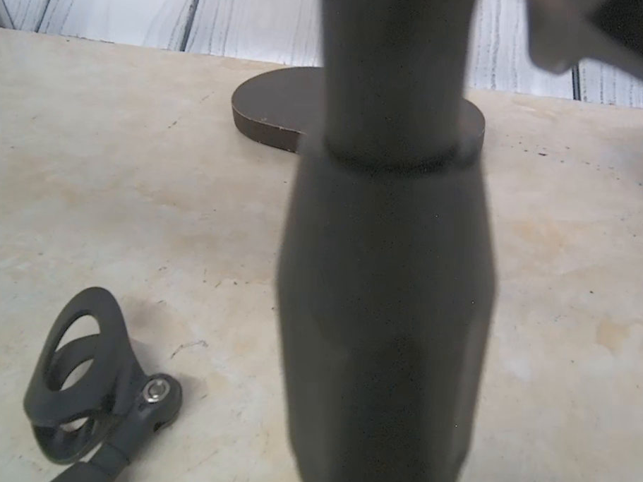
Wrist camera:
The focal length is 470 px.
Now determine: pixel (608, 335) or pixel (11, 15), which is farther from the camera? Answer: pixel (11, 15)
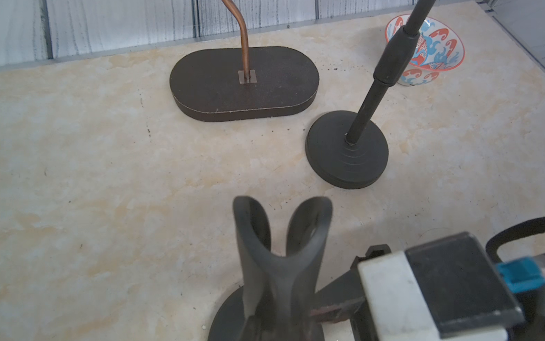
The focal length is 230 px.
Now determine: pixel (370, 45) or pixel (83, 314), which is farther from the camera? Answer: pixel (370, 45)
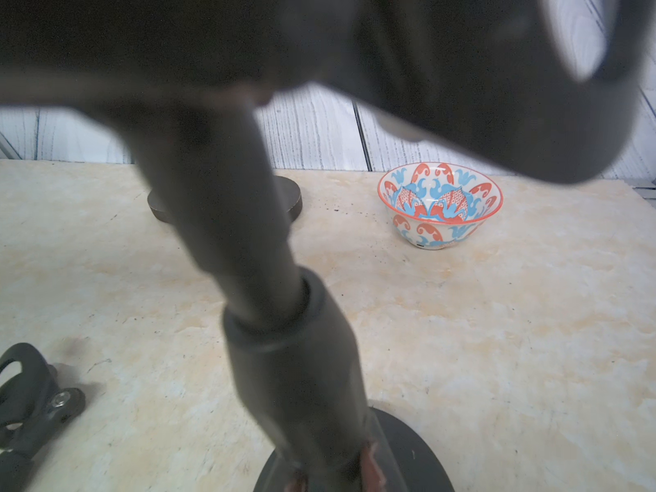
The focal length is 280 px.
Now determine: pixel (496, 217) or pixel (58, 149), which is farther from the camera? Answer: pixel (58, 149)
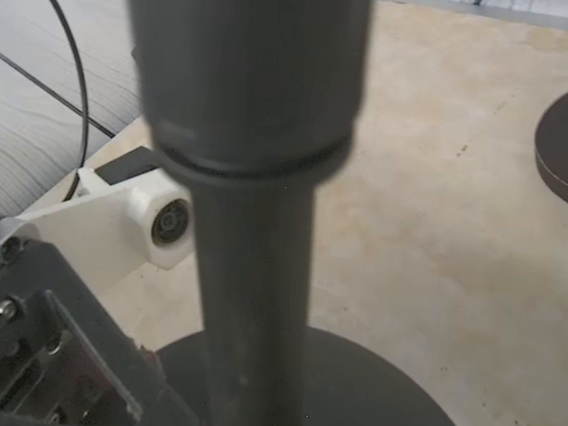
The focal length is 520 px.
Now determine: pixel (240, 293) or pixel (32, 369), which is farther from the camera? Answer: pixel (32, 369)
